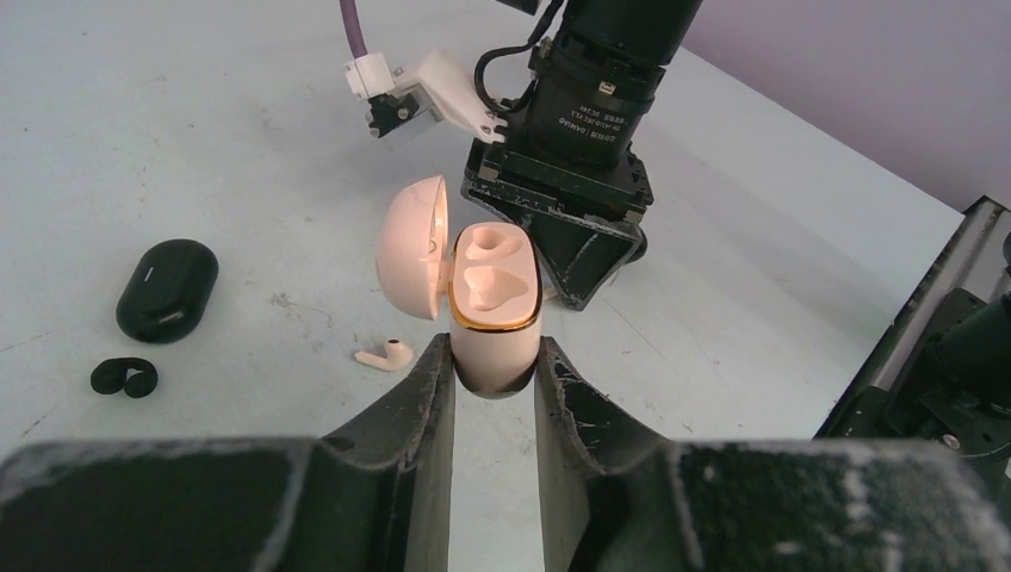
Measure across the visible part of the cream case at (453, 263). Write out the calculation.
True size ≈ 5.1 cm
Edges: (396, 198), (536, 355)
Size in pixels = √((536 - 396)² + (355 - 198)²) = 210 px
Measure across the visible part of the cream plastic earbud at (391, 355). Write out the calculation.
True size ≈ 2.6 cm
Edges: (367, 365), (410, 349)
Size in pixels = √((410 - 367)² + (365 - 349)²) = 46 px
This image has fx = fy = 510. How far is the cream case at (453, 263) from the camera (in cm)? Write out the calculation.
Depth = focal length × true size / size in pixels = 510 × 5.1 / 210 = 12.4 cm
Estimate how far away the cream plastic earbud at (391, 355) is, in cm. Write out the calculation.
Depth = focal length × true size / size in pixels = 510 × 2.6 / 46 = 28.8 cm
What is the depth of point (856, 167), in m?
0.557
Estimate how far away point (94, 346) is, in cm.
26.5
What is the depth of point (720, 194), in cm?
46.9
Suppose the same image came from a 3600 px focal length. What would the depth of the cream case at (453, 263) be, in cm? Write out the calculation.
Depth = focal length × true size / size in pixels = 3600 × 5.1 / 210 = 87.4 cm
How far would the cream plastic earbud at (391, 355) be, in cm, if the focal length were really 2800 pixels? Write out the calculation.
Depth = focal length × true size / size in pixels = 2800 × 2.6 / 46 = 158.3 cm
